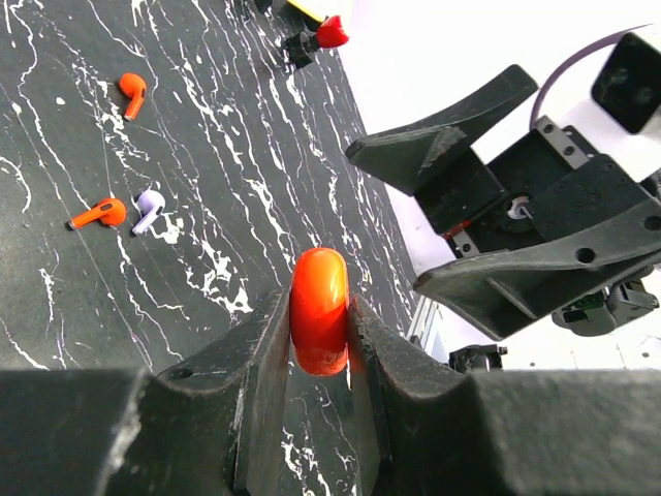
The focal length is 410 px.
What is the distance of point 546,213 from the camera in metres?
0.226

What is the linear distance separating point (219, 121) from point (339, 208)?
8.87 inches

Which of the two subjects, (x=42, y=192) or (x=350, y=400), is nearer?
(x=42, y=192)

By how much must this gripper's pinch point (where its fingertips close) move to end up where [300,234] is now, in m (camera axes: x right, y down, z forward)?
(-0.023, -0.037, 0.294)

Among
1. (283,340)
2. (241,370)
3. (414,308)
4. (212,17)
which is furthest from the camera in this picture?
(414,308)

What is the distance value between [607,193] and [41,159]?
30.5cm

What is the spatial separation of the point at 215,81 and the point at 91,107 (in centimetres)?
14.5

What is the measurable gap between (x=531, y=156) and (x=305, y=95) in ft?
1.185

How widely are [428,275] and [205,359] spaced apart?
0.116 metres

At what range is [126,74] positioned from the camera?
10.79 inches

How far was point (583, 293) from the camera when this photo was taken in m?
0.199

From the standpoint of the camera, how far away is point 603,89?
229 millimetres

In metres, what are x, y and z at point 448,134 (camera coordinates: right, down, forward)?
(0.074, -0.068, 0.238)

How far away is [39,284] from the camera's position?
204 mm

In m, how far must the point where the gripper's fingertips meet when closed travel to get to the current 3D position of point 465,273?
0.073

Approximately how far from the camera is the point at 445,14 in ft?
2.130

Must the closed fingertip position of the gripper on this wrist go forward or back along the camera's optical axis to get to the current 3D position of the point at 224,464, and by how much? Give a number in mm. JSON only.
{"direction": "back", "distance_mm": 87}

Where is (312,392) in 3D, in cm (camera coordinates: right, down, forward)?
(-1.0, 13.8, 39.5)

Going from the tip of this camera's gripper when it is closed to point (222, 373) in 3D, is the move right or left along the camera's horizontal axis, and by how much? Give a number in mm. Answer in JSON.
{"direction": "left", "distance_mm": 17}

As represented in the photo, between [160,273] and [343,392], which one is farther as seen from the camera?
[343,392]

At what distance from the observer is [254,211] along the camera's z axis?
0.381 m

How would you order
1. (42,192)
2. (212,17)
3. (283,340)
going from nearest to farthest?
(283,340), (42,192), (212,17)

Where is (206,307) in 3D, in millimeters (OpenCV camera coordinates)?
(-86, 42, 300)

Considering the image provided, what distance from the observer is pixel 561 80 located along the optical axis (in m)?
0.623

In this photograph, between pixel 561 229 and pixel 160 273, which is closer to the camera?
pixel 561 229

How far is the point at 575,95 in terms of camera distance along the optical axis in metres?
0.622

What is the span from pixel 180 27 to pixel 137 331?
26.4cm
